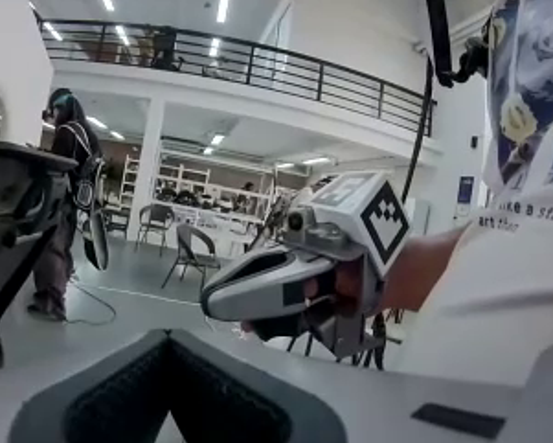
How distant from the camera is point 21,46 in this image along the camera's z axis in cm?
127.2

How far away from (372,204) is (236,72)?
186.99 inches

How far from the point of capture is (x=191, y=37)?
164.46 inches

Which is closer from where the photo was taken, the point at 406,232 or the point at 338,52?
the point at 406,232

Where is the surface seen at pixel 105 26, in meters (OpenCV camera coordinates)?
(-2.732, -3.497, 3.513)

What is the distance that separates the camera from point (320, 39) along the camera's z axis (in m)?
4.919

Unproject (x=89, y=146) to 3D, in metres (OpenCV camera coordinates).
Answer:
(-1.150, -0.478, 1.421)

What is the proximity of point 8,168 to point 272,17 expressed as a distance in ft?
22.294

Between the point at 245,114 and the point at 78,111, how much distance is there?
317.4cm

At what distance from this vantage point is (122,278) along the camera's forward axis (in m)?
2.525

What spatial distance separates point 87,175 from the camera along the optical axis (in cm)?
142.7

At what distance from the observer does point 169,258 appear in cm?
362.4

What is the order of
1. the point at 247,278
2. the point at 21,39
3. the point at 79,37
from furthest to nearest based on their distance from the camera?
the point at 79,37 → the point at 21,39 → the point at 247,278

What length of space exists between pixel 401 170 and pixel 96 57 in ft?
21.908

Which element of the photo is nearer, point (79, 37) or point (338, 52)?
point (79, 37)

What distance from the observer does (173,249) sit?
411.0 centimetres

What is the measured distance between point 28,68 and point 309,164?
634.0 centimetres

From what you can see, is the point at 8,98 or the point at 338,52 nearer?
the point at 8,98

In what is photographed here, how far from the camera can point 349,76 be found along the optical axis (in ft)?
16.481

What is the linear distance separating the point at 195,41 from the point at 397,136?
4069mm

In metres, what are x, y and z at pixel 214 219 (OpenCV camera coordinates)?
(-1.009, -0.023, 4.529)

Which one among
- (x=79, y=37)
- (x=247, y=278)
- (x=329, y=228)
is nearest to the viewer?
(x=247, y=278)

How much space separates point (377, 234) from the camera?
0.833 feet
